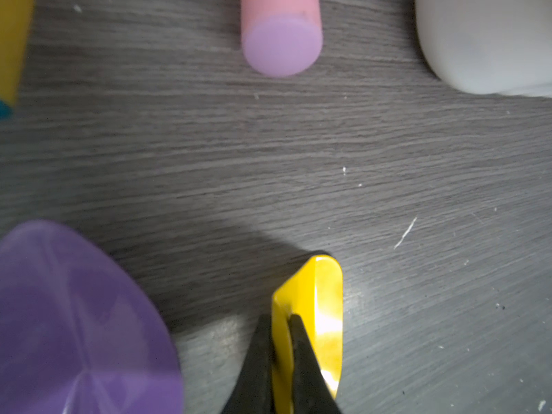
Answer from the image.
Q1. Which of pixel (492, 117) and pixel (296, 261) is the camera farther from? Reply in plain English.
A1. Pixel (492, 117) sits farther back.

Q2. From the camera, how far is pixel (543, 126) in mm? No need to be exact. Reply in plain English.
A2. Its depth is about 165mm.

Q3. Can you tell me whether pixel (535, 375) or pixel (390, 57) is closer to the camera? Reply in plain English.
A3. It's pixel (390, 57).

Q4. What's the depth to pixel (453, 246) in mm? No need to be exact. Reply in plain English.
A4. Around 148mm.

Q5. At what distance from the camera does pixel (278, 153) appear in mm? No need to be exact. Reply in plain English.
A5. 101mm or so.

